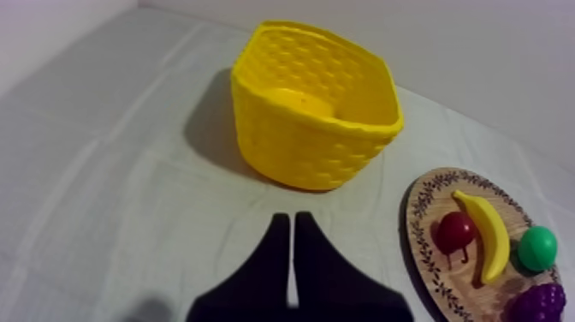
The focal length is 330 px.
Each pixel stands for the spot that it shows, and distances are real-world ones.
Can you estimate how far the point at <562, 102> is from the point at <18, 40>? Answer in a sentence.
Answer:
They're about 1.150 m apart.
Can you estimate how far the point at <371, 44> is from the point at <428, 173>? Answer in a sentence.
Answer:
They're about 0.317 m apart.
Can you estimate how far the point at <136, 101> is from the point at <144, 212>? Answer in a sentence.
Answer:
They're about 0.197 m apart.
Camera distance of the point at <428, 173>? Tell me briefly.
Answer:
About 0.473 m.
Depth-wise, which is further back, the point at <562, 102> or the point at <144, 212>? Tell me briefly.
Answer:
Probably the point at <562, 102>.
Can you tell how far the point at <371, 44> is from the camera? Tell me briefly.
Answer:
About 0.646 m.
